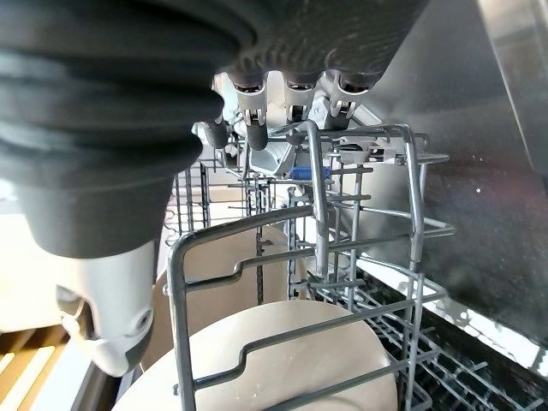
Of the point at 497,70 and the point at 234,386, the one nearer the lens is the point at 234,386.
Of the point at 448,137 and the point at 187,110, the one nearer the lens is the point at 187,110.
Of the point at 360,24 and the point at 419,63, the one nearer the lens is the point at 360,24.
The distance of the point at 448,137 from the point at 450,131 is about 0.6 centimetres.
